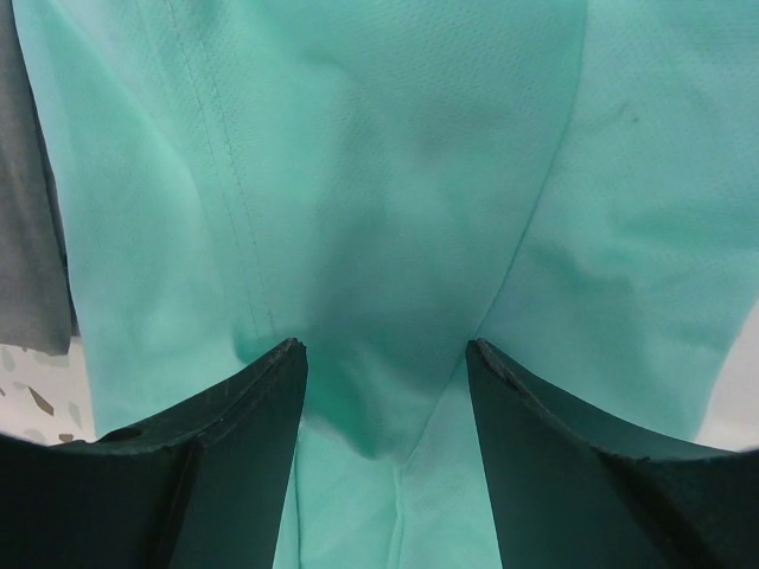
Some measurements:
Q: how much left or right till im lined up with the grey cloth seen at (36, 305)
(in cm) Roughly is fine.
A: 14 cm left
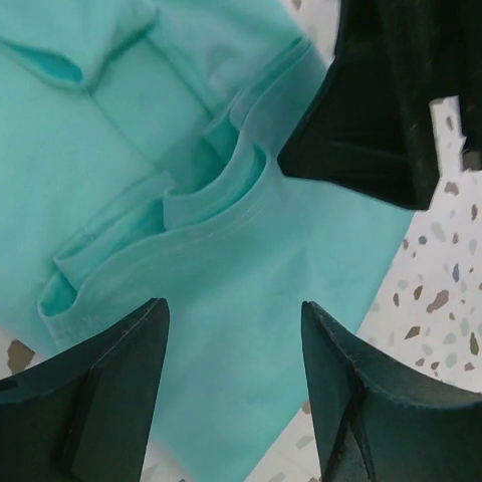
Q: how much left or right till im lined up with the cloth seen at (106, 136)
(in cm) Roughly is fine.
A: 7 cm left
